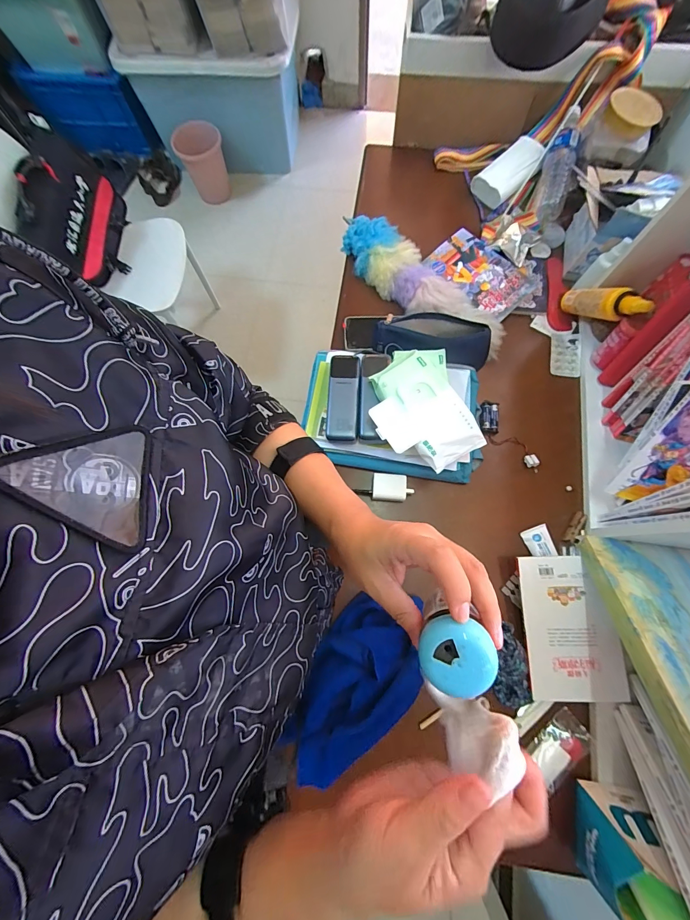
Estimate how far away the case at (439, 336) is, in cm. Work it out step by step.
Opposite edges: (376, 328), (490, 347)
True size ≈ 21.4 cm
Size in pixels = √((490 - 376)² + (347 - 328)²) = 116 px
Focal length ≈ 340 px
Distance from the camera = focal length · true size / size in pixels = 340 · 21.4 / 116 = 62.7 cm
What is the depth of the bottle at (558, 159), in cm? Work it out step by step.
Opposite edges: (578, 106), (540, 227)
True size ≈ 27.3 cm
Size in pixels = √((578 - 540)² + (227 - 106)²) = 127 px
Distance from the camera = focal length · true size / size in pixels = 340 · 27.3 / 127 = 73.1 cm
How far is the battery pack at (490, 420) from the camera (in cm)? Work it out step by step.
Opposite edges: (489, 401), (488, 436)
True size ≈ 6.6 cm
Size in pixels = √((489 - 488)² + (436 - 401)²) = 35 px
Distance from the camera = focal length · true size / size in pixels = 340 · 6.6 / 35 = 64.1 cm
